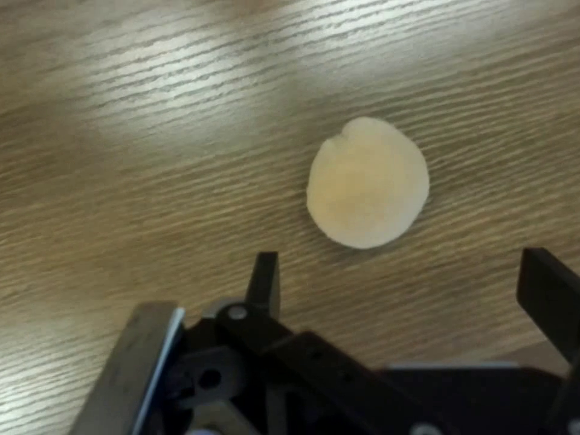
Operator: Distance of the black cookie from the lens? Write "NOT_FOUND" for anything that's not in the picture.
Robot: NOT_FOUND
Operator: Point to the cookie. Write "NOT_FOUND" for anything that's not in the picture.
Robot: (367, 184)
